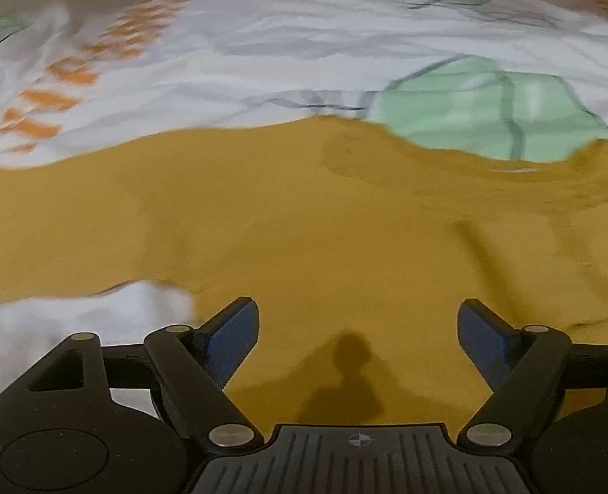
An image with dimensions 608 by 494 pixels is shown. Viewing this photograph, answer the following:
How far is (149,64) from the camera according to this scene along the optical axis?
382mm

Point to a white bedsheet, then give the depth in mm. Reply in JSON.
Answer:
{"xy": [306, 39], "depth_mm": 442}

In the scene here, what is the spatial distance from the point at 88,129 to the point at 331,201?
21.7 centimetres

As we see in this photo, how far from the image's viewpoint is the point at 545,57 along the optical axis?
0.418m

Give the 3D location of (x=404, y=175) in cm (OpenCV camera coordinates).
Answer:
(6.7, -4.8, 28.5)

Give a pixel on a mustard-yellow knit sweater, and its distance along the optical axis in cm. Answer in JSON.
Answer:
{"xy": [341, 226], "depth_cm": 24.8}

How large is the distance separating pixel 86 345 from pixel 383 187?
21.8 cm

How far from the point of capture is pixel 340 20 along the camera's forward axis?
1.596 feet

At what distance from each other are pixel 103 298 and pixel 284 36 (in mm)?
368

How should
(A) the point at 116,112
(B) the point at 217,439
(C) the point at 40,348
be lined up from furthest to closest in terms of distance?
1. (A) the point at 116,112
2. (C) the point at 40,348
3. (B) the point at 217,439

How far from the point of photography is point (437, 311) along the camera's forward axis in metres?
0.209

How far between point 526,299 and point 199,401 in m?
0.193

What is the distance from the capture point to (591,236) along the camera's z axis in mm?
237

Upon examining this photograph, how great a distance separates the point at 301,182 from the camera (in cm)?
27.5

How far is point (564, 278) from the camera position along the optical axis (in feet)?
0.711

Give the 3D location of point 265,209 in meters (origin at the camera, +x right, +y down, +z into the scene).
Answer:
(-0.023, -0.022, 0.256)

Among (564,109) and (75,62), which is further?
(75,62)

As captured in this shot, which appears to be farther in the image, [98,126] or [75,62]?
[75,62]

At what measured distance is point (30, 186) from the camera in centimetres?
26.7
